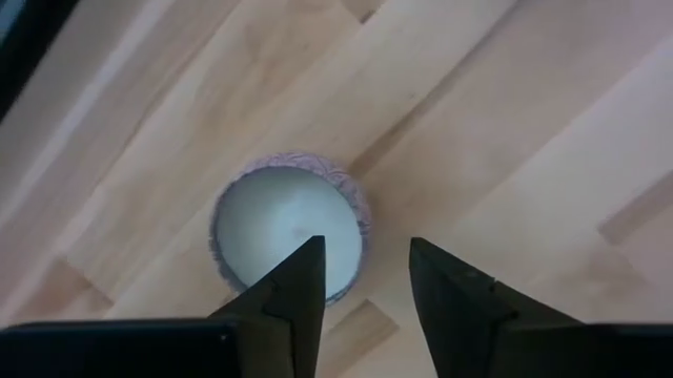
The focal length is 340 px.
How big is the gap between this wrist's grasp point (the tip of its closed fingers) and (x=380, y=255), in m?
0.058

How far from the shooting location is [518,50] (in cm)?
14.3

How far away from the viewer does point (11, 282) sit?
188 millimetres

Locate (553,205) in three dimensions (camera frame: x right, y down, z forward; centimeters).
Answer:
(9.7, 0.6, 15.4)

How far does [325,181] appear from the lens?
13.7 cm

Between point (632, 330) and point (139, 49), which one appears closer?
point (632, 330)

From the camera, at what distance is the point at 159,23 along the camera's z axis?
0.505 feet

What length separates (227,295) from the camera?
0.583 ft

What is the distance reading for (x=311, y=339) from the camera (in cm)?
8.2

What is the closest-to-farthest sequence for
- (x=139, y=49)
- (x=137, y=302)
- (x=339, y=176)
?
(x=339, y=176), (x=139, y=49), (x=137, y=302)

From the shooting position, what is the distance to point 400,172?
0.516 ft

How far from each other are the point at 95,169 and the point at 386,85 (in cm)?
15.0

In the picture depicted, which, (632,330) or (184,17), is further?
(184,17)

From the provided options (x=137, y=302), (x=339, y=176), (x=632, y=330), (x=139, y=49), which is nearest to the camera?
(x=632, y=330)

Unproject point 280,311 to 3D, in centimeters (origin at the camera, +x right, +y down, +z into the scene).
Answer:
(-1.1, 2.2, 6.2)

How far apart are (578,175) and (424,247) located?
100 millimetres

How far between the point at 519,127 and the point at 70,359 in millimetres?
163

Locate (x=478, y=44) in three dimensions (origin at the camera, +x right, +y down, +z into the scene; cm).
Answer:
(5.9, -6.3, 14.4)

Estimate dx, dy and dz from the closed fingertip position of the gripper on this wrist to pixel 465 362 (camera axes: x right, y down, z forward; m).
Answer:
(0.016, 0.016, -0.040)

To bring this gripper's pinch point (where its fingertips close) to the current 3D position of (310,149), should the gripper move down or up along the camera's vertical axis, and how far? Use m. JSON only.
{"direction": "up", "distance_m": 0.039}

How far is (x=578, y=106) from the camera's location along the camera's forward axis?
14.5cm

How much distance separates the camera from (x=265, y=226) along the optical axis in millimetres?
145

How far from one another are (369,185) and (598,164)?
10.1 cm

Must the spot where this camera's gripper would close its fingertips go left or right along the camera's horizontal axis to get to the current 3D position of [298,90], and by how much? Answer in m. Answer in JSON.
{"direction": "left", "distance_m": 0.029}

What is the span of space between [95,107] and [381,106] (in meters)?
0.138

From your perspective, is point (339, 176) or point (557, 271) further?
point (557, 271)
